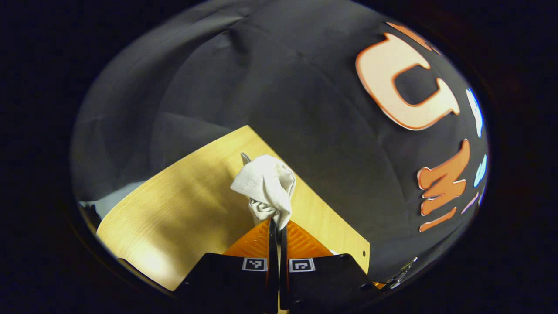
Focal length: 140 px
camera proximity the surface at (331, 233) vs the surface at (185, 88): surface at (185, 88)
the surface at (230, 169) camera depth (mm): 357
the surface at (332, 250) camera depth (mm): 430
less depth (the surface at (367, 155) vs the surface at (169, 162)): surface at (367, 155)
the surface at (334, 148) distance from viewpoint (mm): 398
